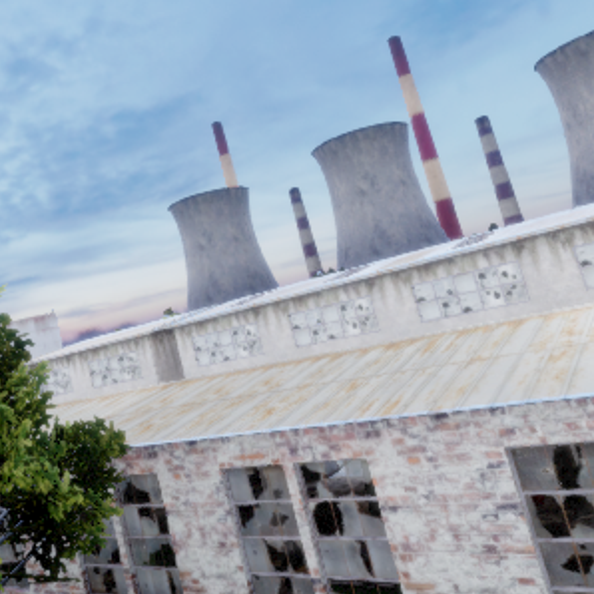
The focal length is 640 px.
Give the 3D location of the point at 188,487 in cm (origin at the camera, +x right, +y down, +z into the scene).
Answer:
(-267, 448, 1545)

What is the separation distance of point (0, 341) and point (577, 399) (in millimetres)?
10913

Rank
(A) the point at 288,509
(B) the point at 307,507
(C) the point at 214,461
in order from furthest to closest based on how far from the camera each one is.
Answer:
(A) the point at 288,509
(C) the point at 214,461
(B) the point at 307,507

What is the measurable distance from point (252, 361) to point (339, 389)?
1040 inches

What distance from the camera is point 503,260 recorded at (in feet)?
109

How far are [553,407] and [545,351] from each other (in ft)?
8.77

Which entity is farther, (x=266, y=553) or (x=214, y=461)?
(x=266, y=553)

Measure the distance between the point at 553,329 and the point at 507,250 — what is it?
18730 millimetres

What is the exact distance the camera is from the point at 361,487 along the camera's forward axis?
26.0 m

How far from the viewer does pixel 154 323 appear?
2054 inches

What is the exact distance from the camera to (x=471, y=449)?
39.4 feet

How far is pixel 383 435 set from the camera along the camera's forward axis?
1280 centimetres

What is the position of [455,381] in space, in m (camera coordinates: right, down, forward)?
(3.04, 1.64, 13.47)

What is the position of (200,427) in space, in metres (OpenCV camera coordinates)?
(-2.46, 3.16, 15.79)

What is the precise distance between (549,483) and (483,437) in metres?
11.2

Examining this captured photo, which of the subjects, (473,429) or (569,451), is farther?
(569,451)

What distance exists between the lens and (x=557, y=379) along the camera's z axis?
39.0ft

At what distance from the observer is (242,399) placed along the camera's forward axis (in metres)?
17.4

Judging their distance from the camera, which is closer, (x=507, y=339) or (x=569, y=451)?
(x=507, y=339)

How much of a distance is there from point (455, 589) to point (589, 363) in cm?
467

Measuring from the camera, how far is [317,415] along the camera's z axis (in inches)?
548

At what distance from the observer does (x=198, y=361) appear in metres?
43.8

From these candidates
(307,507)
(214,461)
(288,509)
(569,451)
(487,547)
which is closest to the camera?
(487,547)
